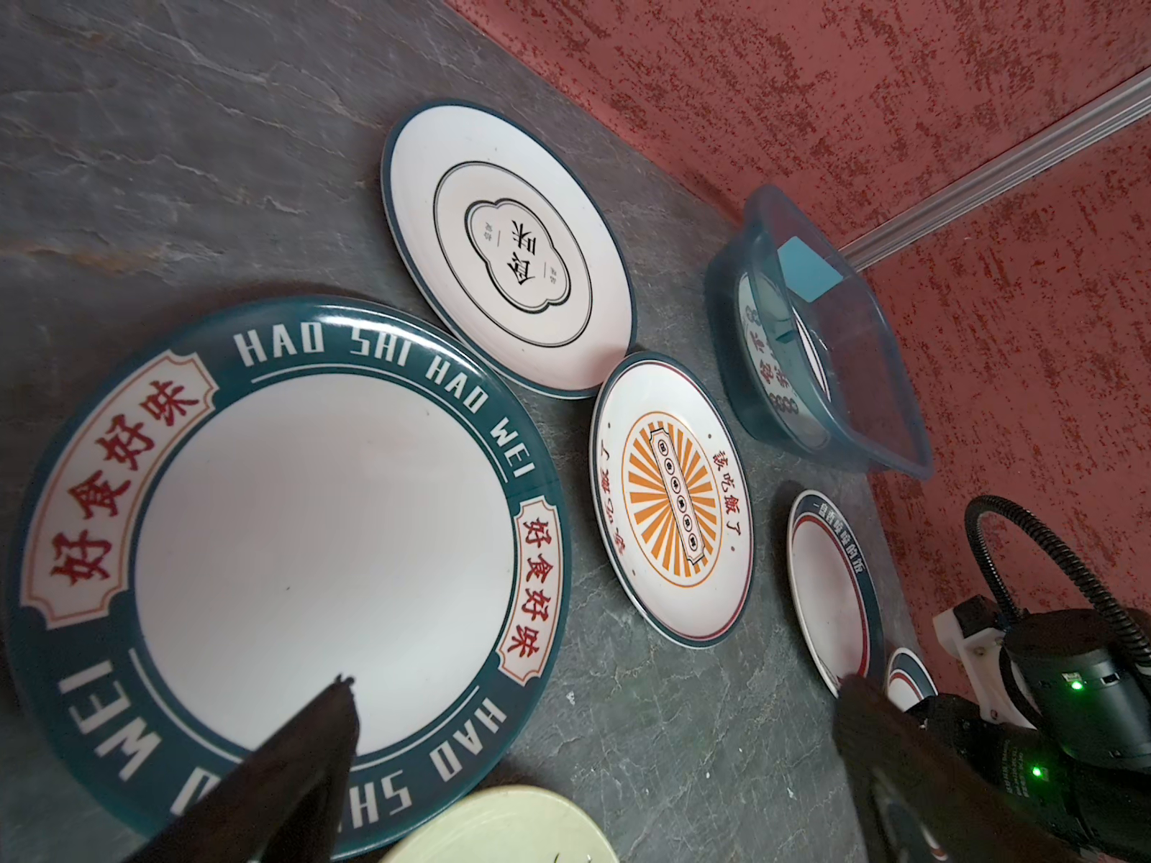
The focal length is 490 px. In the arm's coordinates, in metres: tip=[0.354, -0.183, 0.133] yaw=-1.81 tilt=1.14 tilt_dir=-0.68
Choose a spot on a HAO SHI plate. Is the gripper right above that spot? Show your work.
HAO SHI plate: at (314, 552)
Where the gripper would land: (353, 712)
Error right in the picture ≈ -0.027 m
Error up in the picture ≈ 0.047 m
Picture right, in the arm's axes = (cos(yaw), sin(yaw)) = (cos(-1.81), sin(-1.81)) = (-0.237, -0.972)
Picture up, in the arm's axes = (-sin(yaw), cos(yaw)) = (0.972, -0.237)
Move = error right · picture right + error up · picture up = -0.027 · (-0.237, -0.972) + 0.047 · (0.972, -0.237) = (0.052, 0.015) m
New position = tip + move = (0.354, -0.183) + (0.052, 0.015) = (0.406, -0.168) m
Distance to move = √(0.052² + 0.015²) = 0.054 m
Lined up (within 0.02 m)? 0.054 ≥ 0.02, so no
